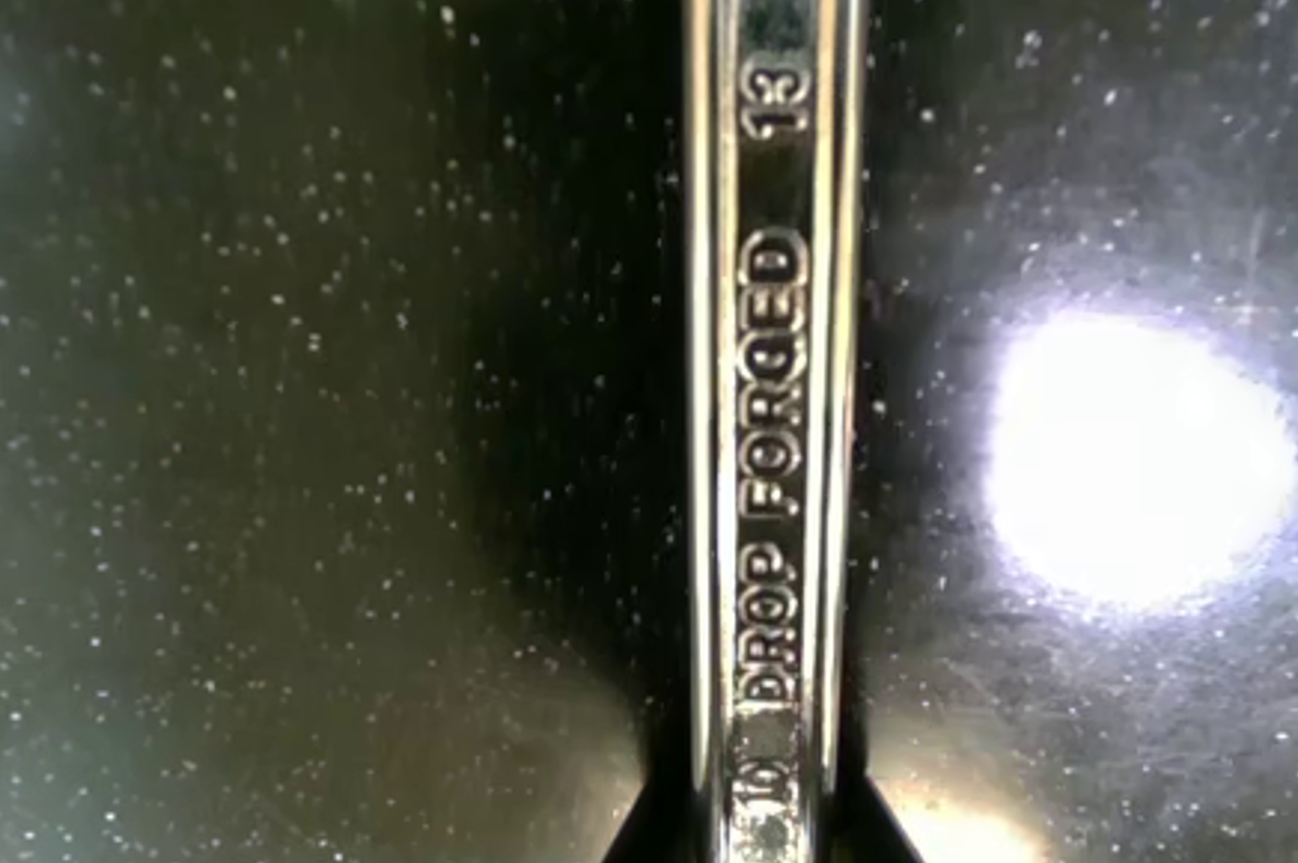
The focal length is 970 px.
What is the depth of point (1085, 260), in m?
0.074
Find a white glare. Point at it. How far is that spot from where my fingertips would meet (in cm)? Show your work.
Where the fingertips would meet: pixel (737, 839), depth ≈ 9.6 cm
White glare: pixel (1144, 468), depth ≈ 8.0 cm
Forward = object depth - fingertip depth = 8.0 - 9.6 = -1.6 cm
Right of the fingertips ≈ 3.4 cm
Down from the fingertips ≈ -3.7 cm
Total distance = √(forward² + right² + down²) = √((-1.6)² + 3.4² + (-3.7)²) = 5.3 cm
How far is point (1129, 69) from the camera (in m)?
0.070
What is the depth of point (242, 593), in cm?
8.4
